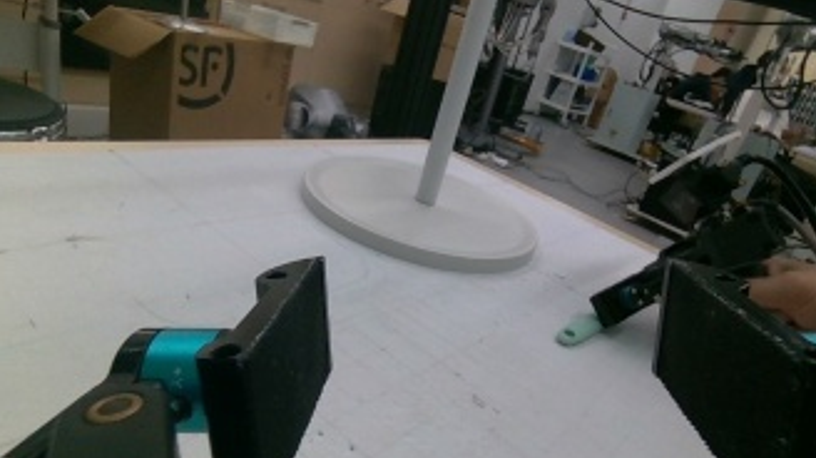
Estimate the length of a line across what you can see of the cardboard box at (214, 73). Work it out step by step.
Actual span: about 55.3 cm
Opposite edges: (110, 73), (287, 73)
Span in pixels = 287 - 110 = 177 px
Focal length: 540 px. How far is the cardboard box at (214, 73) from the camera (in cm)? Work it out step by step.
Distance = focal length * actual span / span in pixels = 540 * 55.3 / 177 = 168.7 cm
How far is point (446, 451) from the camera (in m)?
0.231
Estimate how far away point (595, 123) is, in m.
4.664
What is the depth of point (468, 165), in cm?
68.6
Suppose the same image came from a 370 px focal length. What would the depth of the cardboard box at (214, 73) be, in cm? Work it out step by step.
Distance = focal length * actual span / span in pixels = 370 * 55.3 / 177 = 115.6 cm
